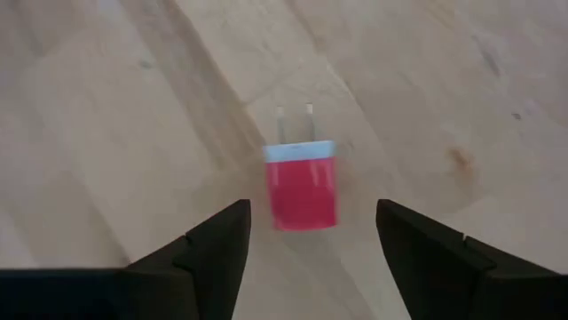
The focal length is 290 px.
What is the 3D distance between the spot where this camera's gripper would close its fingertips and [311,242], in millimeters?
47

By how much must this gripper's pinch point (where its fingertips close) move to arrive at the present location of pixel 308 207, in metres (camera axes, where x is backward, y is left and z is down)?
(-0.015, 0.001, 0.001)

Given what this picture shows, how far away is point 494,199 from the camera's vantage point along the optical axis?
14.3 centimetres

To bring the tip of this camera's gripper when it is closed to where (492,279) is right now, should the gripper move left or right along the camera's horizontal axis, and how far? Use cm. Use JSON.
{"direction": "right", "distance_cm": 2.9}

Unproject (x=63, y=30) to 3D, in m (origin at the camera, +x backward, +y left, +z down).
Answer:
(-0.152, 0.118, -0.070)

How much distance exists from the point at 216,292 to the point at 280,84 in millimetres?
106

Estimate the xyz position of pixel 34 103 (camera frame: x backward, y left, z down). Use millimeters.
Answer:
(-156, 137, -32)

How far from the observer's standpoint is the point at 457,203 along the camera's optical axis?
144 millimetres

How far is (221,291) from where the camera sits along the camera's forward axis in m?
0.075

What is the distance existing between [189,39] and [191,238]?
116mm

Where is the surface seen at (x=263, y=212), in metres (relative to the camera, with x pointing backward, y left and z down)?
(-0.151, 0.012, 0.027)

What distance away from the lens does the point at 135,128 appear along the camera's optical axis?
0.503 feet

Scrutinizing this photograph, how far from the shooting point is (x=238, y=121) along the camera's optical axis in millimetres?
150

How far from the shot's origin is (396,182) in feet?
0.479

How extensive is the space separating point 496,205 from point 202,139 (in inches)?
6.02

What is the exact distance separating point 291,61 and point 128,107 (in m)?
0.090

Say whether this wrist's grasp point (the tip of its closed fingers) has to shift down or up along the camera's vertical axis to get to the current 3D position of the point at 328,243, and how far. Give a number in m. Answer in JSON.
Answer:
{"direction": "down", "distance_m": 0.023}

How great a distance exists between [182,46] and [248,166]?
0.071 m

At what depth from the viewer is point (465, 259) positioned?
0.062 meters

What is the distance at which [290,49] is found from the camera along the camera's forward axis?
146mm

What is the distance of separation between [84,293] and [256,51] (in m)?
0.134

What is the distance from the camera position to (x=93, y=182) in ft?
0.513
